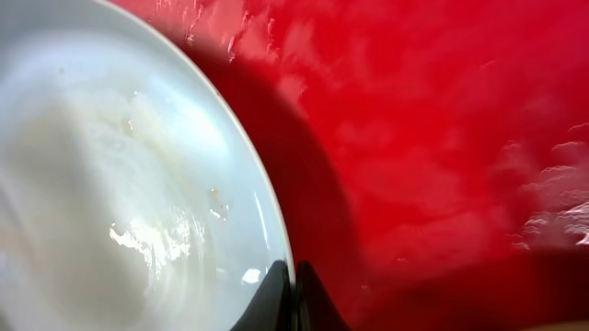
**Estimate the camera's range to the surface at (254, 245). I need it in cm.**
~10.2 cm

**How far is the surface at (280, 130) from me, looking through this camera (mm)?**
~102 mm

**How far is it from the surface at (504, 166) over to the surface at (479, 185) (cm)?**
~0.9 cm

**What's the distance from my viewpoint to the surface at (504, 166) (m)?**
~0.089 m

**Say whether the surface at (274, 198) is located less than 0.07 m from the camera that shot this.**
no

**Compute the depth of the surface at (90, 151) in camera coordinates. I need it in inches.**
~4.6 in

